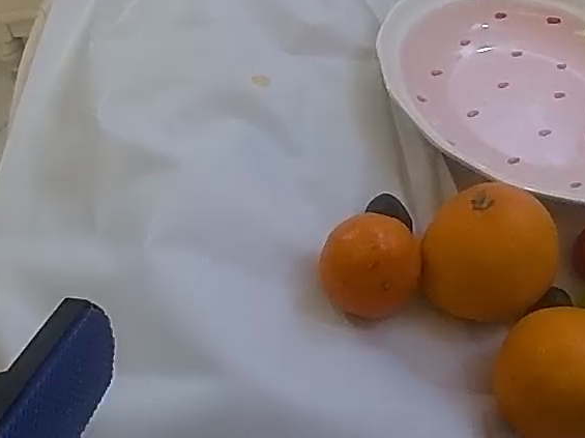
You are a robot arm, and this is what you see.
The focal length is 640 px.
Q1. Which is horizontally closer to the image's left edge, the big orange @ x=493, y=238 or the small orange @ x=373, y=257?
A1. the small orange

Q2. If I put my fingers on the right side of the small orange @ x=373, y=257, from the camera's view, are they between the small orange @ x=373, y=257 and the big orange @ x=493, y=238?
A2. yes

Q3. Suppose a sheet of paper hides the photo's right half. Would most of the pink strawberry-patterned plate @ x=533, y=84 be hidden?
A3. yes

